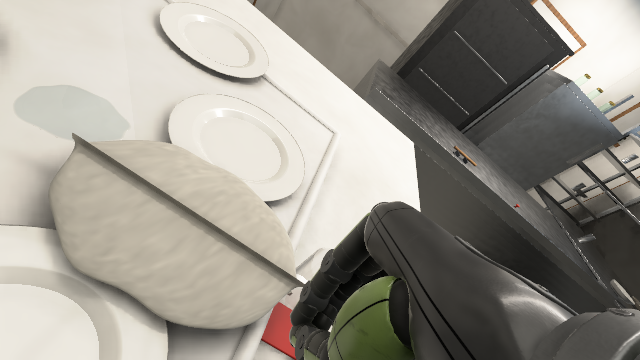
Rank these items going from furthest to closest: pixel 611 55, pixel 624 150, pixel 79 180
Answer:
1. pixel 624 150
2. pixel 611 55
3. pixel 79 180

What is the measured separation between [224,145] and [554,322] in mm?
515

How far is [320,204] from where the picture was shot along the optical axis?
24.43 inches

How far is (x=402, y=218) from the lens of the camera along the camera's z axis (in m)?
0.12

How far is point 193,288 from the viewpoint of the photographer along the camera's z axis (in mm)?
297

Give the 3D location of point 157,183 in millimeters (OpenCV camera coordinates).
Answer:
(-216, 5, 343)

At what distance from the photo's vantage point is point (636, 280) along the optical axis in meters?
2.63

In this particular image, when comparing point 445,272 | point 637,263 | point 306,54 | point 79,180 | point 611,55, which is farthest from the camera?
point 611,55

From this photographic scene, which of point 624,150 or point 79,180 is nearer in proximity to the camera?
point 79,180

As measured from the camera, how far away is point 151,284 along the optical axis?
280mm

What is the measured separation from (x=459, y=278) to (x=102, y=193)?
14.68 inches

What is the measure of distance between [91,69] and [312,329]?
556mm

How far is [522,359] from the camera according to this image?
55 millimetres

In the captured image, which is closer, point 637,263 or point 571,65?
point 637,263

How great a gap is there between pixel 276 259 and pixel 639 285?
13.347 feet

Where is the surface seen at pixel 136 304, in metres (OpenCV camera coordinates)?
(-0.198, 0.134, 0.278)

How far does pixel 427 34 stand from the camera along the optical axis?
254.1 cm

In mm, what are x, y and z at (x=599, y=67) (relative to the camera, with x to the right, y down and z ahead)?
(3409, -1372, 3146)

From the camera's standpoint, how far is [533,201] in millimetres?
2697

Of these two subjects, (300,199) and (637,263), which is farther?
(637,263)

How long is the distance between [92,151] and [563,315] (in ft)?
1.43

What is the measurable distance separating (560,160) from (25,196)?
12.179 feet

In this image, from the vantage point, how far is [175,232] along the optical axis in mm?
320
